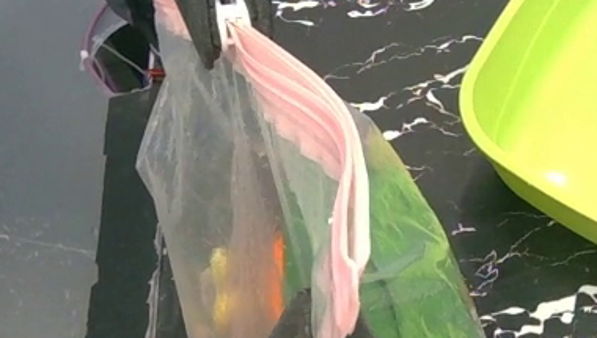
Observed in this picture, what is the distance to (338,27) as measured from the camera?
61.1 cm

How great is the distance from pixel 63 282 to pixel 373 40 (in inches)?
12.76

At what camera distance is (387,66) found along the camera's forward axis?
22.56 inches

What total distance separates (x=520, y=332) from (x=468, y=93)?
6.18 inches

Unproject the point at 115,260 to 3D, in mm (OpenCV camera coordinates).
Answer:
(-143, 72, 540)

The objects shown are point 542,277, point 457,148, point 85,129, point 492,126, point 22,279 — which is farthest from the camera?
point 85,129

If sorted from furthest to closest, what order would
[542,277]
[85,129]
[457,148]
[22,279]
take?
[85,129] > [22,279] > [457,148] > [542,277]

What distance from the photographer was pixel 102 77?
636 millimetres

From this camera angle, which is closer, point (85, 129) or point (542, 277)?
point (542, 277)

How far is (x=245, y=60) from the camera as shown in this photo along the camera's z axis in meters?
0.188

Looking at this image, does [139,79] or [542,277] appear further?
[139,79]

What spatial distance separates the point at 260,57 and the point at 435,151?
0.358 meters

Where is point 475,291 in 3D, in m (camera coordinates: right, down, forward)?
(0.119, 0.082, 0.448)

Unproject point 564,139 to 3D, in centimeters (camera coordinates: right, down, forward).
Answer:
(19.3, -2.1, 48.6)

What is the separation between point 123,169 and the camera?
23.12 inches

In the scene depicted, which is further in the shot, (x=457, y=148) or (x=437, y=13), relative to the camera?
(x=437, y=13)

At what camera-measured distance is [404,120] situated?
1.770 feet

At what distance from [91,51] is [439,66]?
0.339 metres

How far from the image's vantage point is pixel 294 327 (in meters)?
0.115

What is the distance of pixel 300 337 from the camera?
0.110 metres

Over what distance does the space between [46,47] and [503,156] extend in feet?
1.612

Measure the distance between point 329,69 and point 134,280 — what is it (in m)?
0.236

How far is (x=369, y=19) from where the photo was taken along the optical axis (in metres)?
0.606
